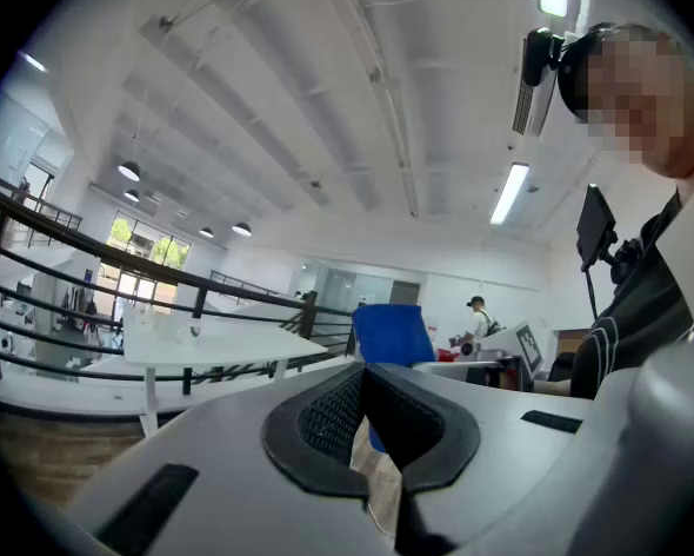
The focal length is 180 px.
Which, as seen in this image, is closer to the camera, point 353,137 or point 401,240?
point 353,137

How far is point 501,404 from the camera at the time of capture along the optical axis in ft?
0.154

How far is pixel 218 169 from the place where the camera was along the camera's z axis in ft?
12.847

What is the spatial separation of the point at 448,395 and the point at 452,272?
4.211 meters

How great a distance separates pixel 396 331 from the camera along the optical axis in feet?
0.521

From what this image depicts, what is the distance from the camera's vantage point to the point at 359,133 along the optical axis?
2.593 metres

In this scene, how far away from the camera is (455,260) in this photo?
3.606m

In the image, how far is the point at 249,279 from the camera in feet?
19.330

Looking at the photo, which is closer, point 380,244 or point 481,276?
point 481,276

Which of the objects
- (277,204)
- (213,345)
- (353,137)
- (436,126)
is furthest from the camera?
(277,204)

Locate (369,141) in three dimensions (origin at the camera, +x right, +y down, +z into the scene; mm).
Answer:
(369, -2421, 2695)

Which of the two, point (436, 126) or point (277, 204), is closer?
point (436, 126)

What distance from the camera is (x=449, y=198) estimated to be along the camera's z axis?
10.738 ft

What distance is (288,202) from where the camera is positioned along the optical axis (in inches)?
211.56

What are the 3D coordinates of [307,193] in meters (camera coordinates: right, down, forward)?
(-1.101, -2.301, 4.594)

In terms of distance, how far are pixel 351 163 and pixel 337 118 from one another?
100.8 centimetres

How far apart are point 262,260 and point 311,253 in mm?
2030

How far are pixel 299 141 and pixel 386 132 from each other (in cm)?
189.3

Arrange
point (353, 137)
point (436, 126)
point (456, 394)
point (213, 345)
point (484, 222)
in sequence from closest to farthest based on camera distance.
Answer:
point (456, 394) → point (213, 345) → point (436, 126) → point (353, 137) → point (484, 222)

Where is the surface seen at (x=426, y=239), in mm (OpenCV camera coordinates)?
(1898, -927, 3974)

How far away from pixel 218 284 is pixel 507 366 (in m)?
1.729

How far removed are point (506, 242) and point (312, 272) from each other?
217.32 inches

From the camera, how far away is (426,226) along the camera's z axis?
4041 mm
